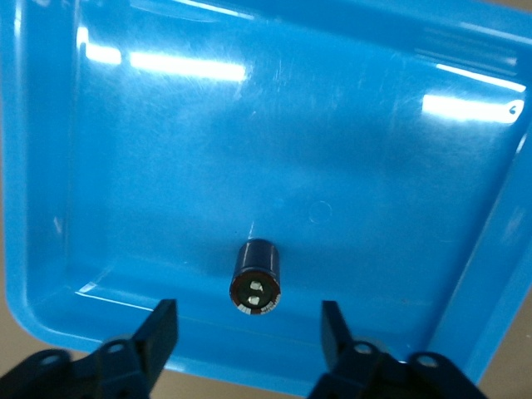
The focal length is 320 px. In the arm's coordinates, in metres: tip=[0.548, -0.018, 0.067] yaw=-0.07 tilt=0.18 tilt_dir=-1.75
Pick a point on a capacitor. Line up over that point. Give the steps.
Capacitor: pixel (255, 278)
Where the gripper would land: (252, 294)
Error right in the picture ~ 0.002 m
Error up in the picture ~ 0.011 m
Picture right, in the arm's axes = (cos(yaw), sin(yaw)) = (cos(-0.07), sin(-0.07)) = (0.998, -0.070)
Picture up, in the arm's axes = (-sin(yaw), cos(yaw)) = (0.070, 0.998)
Move = error right * picture right + error up * picture up = 0.002 * (0.998, -0.070) + 0.011 * (0.070, 0.998) = (0.003, 0.011) m
Target = tip + move = (0.548, -0.018) + (0.003, 0.011) = (0.551, -0.007) m
Length of the move = sqrt(0.003**2 + 0.011**2) = 0.011 m
Lined up already (within 0.02 m)? 0.011 < 0.02, so yes
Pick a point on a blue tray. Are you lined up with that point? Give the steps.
Blue tray: pixel (49, 166)
Where the gripper would land: (252, 294)
Error right in the picture ~ -0.128 m
Error up in the picture ~ 0.076 m
Picture right, in the arm's axes = (cos(yaw), sin(yaw)) = (cos(-0.07), sin(-0.07)) = (0.998, -0.070)
Picture up, in the arm's axes = (-sin(yaw), cos(yaw)) = (0.070, 0.998)
Move = error right * picture right + error up * picture up = -0.128 * (0.998, -0.070) + 0.076 * (0.070, 0.998) = (-0.122, 0.085) m
Target = tip + move = (0.548, -0.018) + (-0.122, 0.085) = (0.426, 0.067) m
Length of the move = sqrt((-0.122)**2 + 0.085**2) = 0.149 m
Lined up (within 0.02 m)? 0.149 >= 0.02, so no
